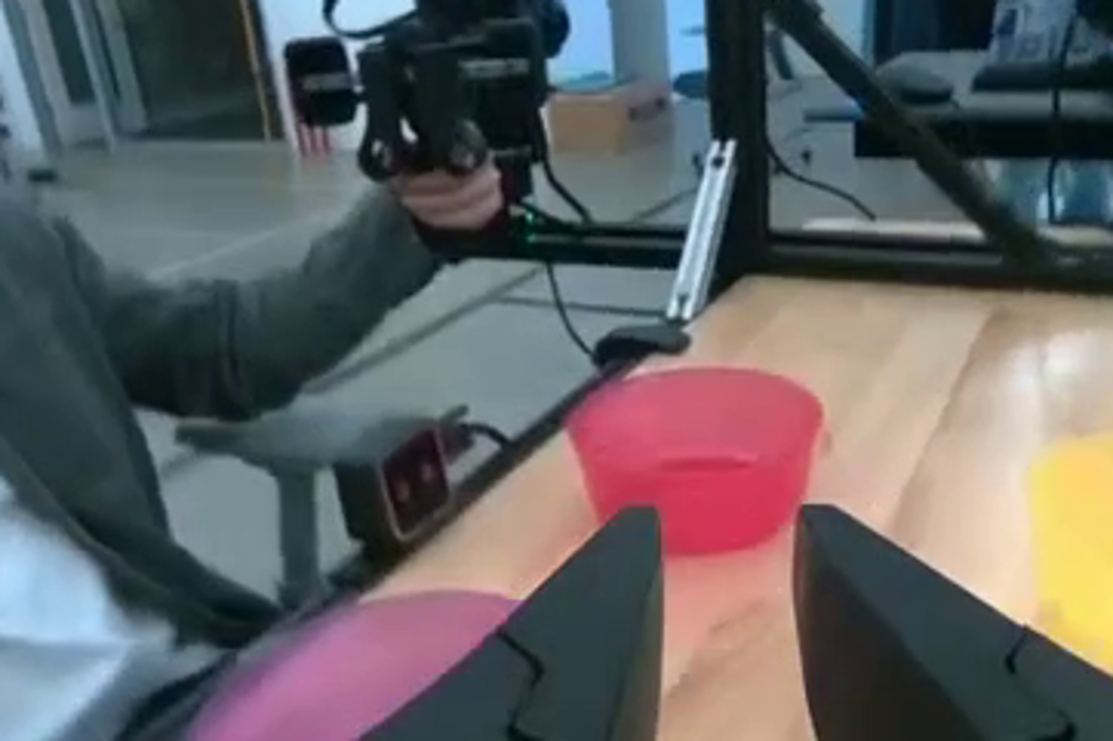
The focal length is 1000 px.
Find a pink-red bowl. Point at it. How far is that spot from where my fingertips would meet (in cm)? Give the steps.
Where the fingertips would meet: pixel (747, 538), depth ~ 10.9 cm
Pink-red bowl: pixel (693, 438), depth ~ 49.4 cm
Forward = object depth - fingertip depth = 49.4 - 10.9 = 38.5 cm
Right of the fingertips ~ 1.0 cm
Down from the fingertips ~ 1.6 cm
Straight-line distance = sqrt(forward**2 + right**2 + down**2) = sqrt(38.5**2 + 1.0**2 + 1.6**2) = 38.5 cm
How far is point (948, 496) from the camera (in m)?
0.450
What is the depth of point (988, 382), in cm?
56.4
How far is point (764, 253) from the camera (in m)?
0.771
